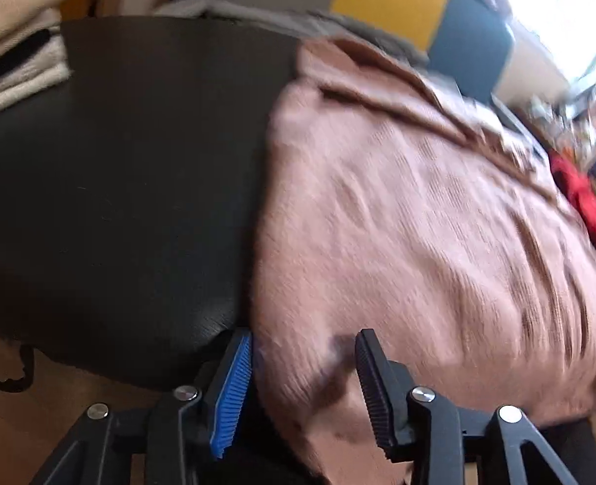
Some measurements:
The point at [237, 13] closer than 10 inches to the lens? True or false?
false
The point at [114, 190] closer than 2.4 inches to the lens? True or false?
false
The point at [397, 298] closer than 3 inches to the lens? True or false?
false
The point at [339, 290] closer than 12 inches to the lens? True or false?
true
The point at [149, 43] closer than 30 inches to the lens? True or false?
true
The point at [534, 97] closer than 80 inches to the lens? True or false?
true
